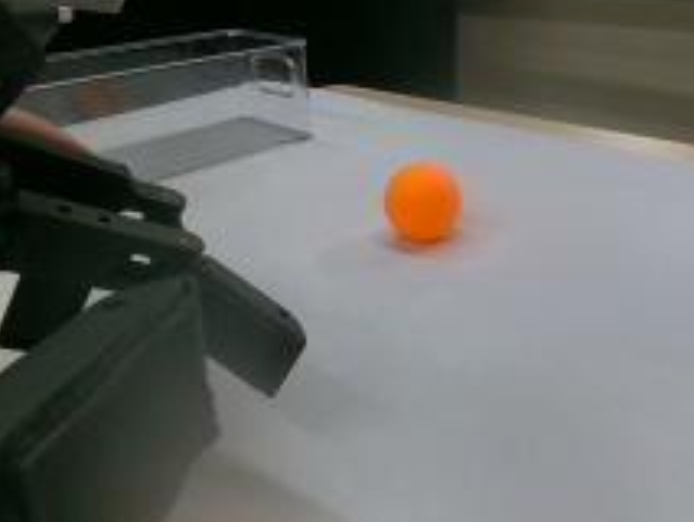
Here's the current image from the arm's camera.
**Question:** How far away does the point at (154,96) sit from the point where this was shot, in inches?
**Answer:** Its depth is about 18.3 inches.

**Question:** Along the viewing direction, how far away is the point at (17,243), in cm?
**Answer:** About 19.8 centimeters from the camera.

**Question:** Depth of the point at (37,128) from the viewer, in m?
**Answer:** The camera is 0.220 meters from the point at (37,128).

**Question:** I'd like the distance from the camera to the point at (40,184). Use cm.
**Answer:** Around 21.9 centimeters.

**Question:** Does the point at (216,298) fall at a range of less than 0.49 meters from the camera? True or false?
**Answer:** True.

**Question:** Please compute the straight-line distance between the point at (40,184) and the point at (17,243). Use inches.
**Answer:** Best guess: 1.1 inches.

